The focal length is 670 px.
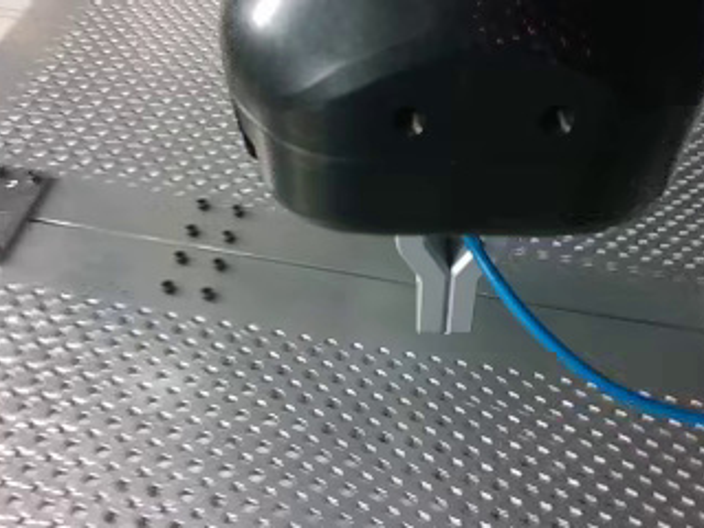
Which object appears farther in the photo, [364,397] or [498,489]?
[364,397]

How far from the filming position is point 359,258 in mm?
559

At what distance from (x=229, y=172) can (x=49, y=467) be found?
0.29 metres

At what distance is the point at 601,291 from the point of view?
55.4 cm

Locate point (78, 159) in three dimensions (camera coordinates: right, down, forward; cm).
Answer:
(-23.9, -9.1, 60.9)

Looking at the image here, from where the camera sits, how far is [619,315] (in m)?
0.54

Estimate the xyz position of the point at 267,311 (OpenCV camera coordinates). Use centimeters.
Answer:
(-6.5, 3.7, 51.9)

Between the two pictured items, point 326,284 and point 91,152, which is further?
point 91,152

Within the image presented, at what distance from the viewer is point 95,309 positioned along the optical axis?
511 mm

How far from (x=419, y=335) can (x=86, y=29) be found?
1.619 feet

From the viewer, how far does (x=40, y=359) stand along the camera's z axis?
1.578ft

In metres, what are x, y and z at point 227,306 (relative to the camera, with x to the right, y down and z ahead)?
(-0.095, 0.033, 0.519)

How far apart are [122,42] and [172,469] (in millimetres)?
475

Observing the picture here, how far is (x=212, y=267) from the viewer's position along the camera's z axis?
542 millimetres

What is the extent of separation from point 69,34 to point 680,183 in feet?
2.10

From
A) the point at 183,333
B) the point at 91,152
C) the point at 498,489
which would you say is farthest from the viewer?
the point at 91,152

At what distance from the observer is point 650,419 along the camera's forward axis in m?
0.48

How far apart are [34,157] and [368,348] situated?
1.128ft

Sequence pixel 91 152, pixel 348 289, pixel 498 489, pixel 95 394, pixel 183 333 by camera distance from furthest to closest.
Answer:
1. pixel 91 152
2. pixel 348 289
3. pixel 183 333
4. pixel 95 394
5. pixel 498 489

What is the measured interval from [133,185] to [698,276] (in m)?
0.50

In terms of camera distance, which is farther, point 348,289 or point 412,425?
point 348,289

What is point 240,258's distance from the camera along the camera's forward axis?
1.805 feet

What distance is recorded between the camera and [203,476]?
1.424 feet
